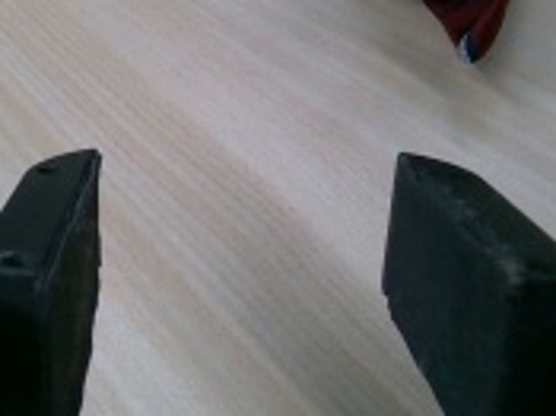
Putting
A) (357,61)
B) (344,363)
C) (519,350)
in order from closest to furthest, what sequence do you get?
1. (519,350)
2. (344,363)
3. (357,61)

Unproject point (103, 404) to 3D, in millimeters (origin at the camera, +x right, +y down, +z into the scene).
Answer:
(-39, 44, 152)

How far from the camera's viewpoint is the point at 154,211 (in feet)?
0.554

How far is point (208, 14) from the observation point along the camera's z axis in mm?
191

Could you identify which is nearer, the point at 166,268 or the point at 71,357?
the point at 71,357

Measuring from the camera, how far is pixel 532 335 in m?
0.075

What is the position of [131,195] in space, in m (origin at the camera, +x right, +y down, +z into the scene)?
(-0.037, -0.003, 0.172)

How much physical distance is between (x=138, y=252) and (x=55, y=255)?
91 mm

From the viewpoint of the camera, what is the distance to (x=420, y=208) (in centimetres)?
9.3

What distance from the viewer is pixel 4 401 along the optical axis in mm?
74

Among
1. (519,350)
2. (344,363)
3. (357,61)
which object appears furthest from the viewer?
(357,61)

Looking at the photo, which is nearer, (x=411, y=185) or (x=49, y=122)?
(x=411, y=185)

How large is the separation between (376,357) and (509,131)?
60 mm

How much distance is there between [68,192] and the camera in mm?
88

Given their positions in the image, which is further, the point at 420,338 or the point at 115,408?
the point at 115,408

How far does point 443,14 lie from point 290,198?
0.059 meters

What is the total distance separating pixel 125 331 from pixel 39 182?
75 mm

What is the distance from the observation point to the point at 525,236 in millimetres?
80

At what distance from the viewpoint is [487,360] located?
79 millimetres

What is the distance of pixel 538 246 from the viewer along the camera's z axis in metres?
0.078

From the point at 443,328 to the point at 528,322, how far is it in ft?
0.051

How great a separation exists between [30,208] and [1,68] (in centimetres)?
13.0

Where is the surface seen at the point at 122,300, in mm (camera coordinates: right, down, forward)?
(-37, 22, 161)
